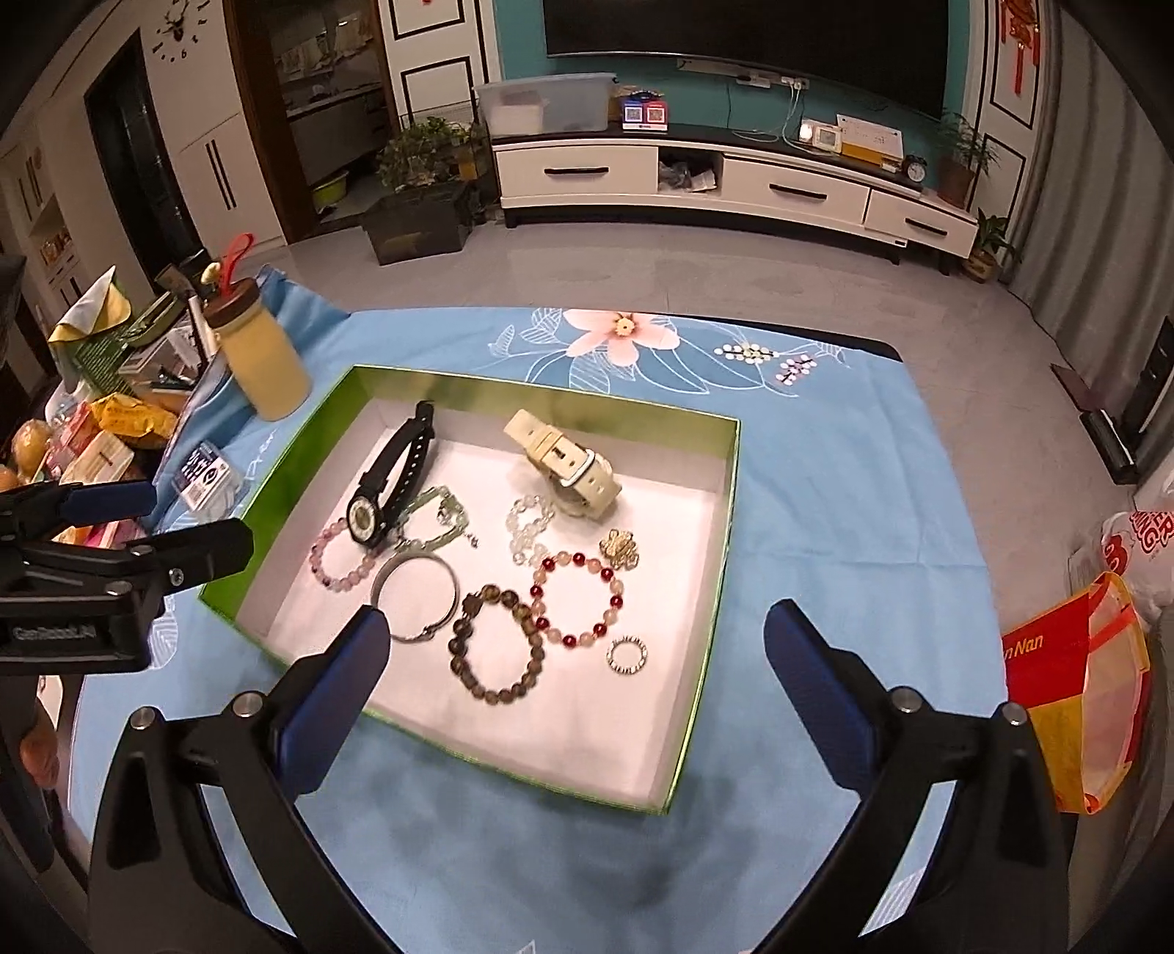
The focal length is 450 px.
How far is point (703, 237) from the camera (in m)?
1.495
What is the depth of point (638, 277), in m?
1.332
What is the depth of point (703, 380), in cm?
36.9
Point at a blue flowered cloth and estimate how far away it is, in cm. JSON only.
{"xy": [850, 514], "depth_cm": 27.9}
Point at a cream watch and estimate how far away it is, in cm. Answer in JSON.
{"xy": [580, 478], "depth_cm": 24.6}
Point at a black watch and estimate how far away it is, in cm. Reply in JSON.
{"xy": [368, 521], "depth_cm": 26.8}
